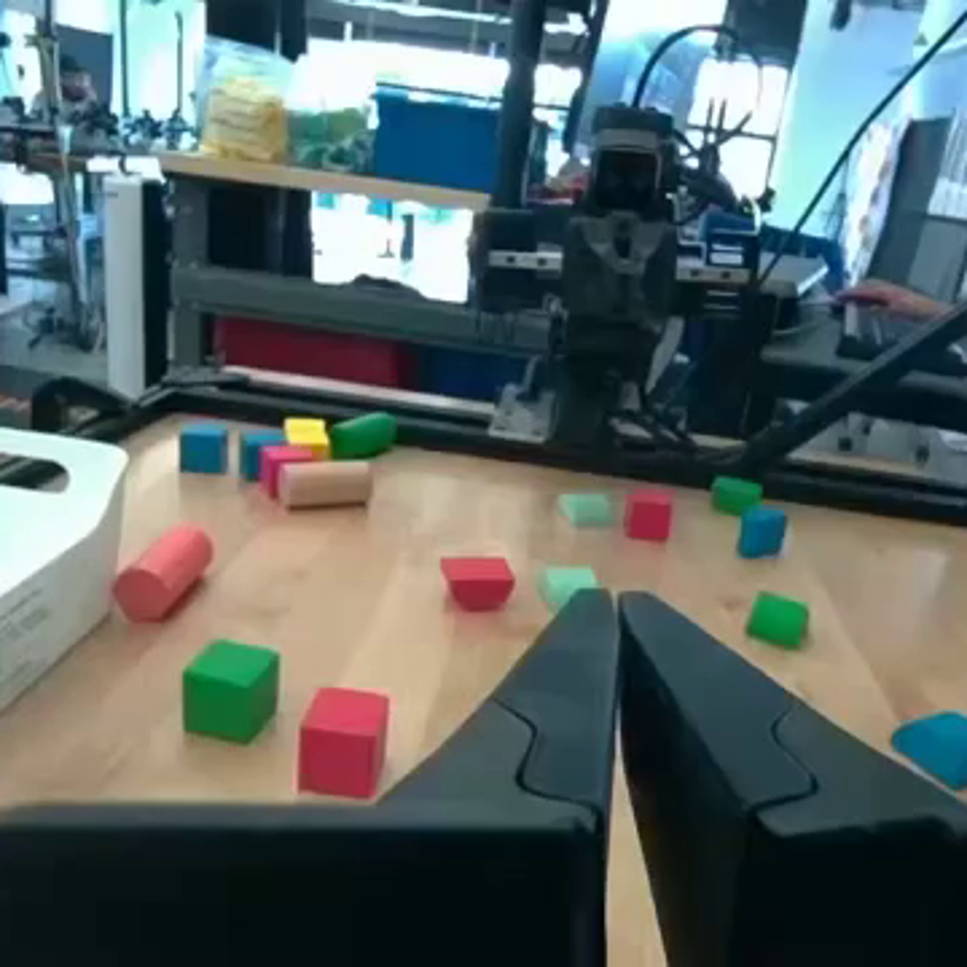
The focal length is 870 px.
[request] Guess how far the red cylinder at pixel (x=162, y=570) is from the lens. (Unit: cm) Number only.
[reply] 44.0
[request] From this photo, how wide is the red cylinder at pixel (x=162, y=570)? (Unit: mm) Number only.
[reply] 34
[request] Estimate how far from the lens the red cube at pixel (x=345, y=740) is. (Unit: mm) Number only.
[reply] 337
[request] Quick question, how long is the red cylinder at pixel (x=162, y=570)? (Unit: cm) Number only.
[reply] 5.8
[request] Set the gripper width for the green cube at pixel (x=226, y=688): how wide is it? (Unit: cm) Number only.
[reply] 3.8
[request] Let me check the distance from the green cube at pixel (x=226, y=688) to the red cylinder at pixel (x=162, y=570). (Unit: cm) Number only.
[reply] 10.9
